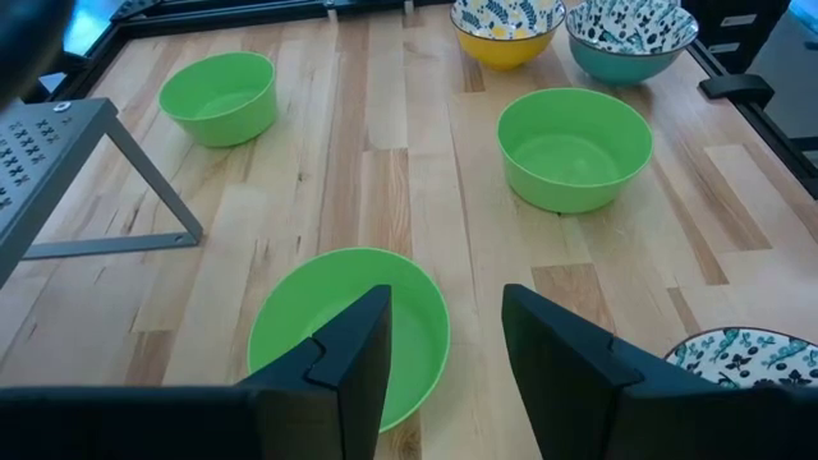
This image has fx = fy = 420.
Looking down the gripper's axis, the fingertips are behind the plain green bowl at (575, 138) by 29 centimeters.
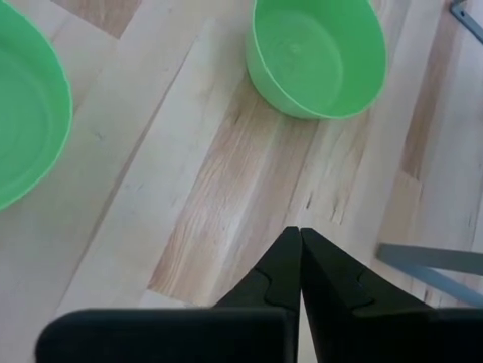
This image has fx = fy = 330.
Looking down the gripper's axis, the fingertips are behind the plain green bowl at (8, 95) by 10 centimeters.
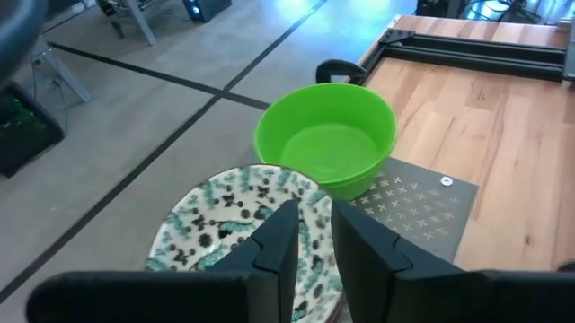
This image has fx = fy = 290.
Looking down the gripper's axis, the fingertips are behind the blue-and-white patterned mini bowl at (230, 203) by 9 centimeters.
